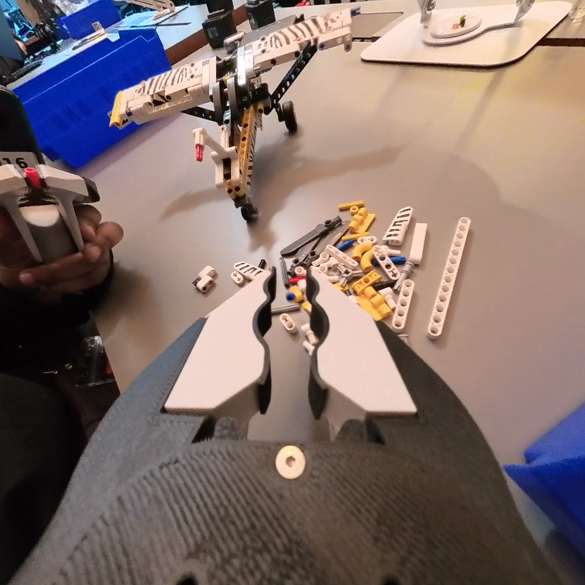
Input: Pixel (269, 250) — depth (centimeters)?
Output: Maybe 23.6 centimeters.
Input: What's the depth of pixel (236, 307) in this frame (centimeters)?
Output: Roughly 10.0 centimeters.
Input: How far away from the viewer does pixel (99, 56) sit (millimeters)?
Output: Roughly 540 millimeters.
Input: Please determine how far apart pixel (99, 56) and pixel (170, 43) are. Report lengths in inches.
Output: Close to 9.8 inches.
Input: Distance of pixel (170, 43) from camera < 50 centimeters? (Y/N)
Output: N
